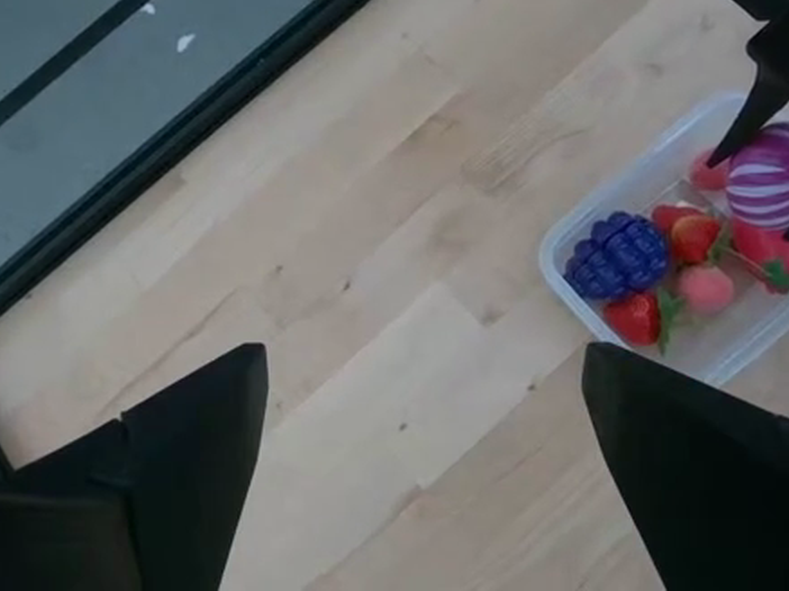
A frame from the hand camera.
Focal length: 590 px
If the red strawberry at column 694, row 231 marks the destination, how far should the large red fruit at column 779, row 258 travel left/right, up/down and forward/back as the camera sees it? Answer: 4.1 cm left; 1.6 cm up; 1.2 cm forward
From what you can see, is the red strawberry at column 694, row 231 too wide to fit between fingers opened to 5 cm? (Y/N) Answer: N
